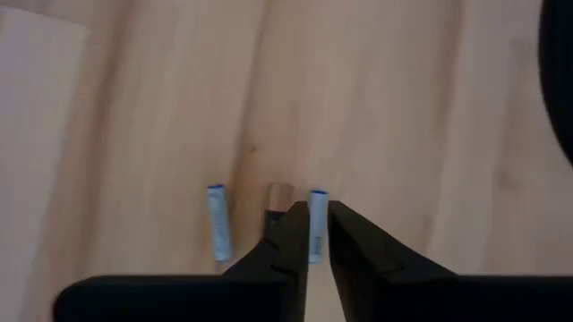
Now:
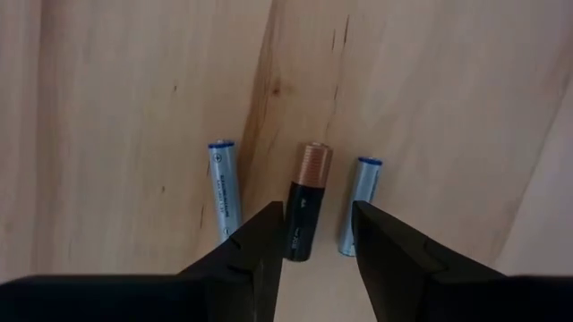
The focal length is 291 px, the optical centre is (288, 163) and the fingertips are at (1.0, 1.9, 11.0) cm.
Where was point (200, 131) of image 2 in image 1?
[198, 180]
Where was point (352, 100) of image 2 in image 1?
[303, 152]
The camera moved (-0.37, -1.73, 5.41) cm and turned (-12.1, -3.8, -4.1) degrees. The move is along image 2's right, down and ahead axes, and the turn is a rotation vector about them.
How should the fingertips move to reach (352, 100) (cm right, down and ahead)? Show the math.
Match in image 1: (303, 152)
Lens distortion: small
With the camera's turn undone = (303, 152) rotated by (12.1, 3.8, 4.1) degrees = (326, 91)
Parallax in x = 326 - 352 = -26 px
Pixels from centre = 326 - 288 = 38 px
Depth = (focal length × move right - pixels from centre × move ahead) / parallax = (291 × (-0.37) - 38 × 5.41) / (-26) = (-107.67 - 205.58) / (-26) = -313.25 / (-26) = 12.0 cm
Right of the camera = (x - centre x) × depth / focal length = (352 - 288) × 12.0 / 291 = 2.6 cm
Down from the camera = (y - centre y) × depth / focal length = (100 - 163) × 12.0 / 291 = -2.6 cm
Offset = (right, down, depth) - fingertips = (2.6, -2.6, 12.0) - (1.0, 1.9, 11.0) = (1.6, -4.5, 1.0) cm
Is that point where the fingertips would close? no
